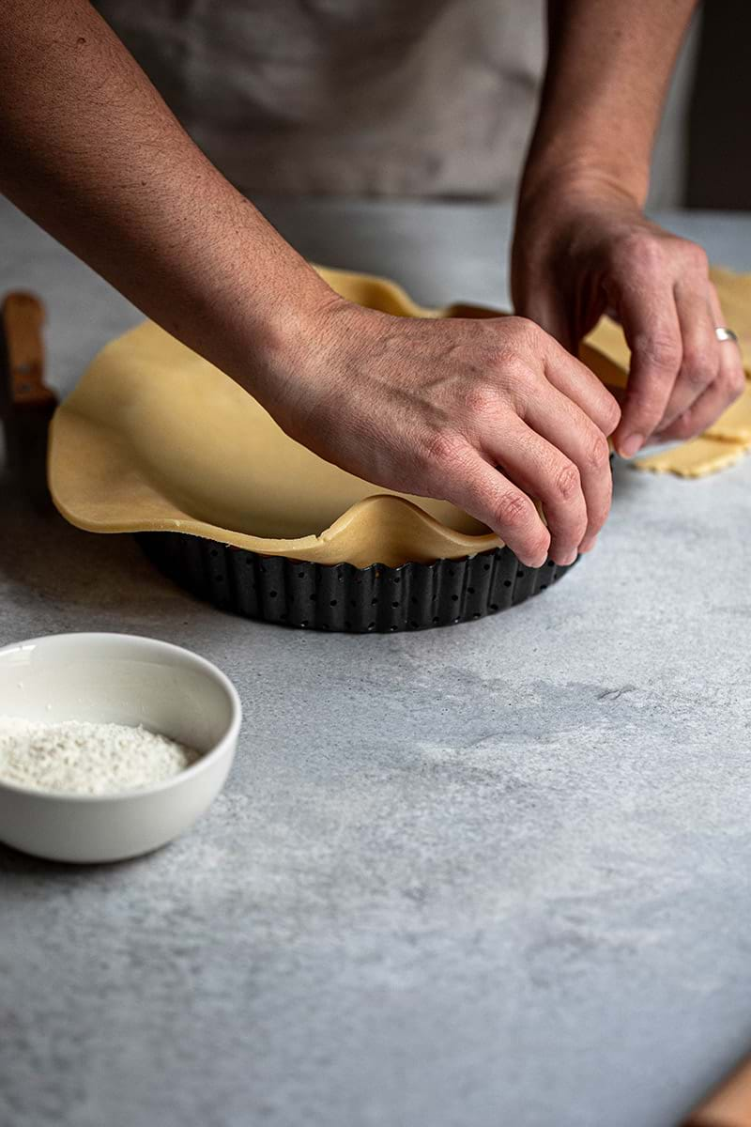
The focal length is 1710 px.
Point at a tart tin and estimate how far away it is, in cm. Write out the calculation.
Location: (345, 586)
Edges: (150, 559), (569, 569)
Apparent span = √((569 − 150)² + (569 − 559)²) = 419 px
True span ≈ 21.5 cm
Depth = focal length × true span / apparent span = 1710 × 21.5 / 419 = 87.7 cm
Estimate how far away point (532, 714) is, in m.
0.828
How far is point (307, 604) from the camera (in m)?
0.871
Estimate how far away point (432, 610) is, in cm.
88.5
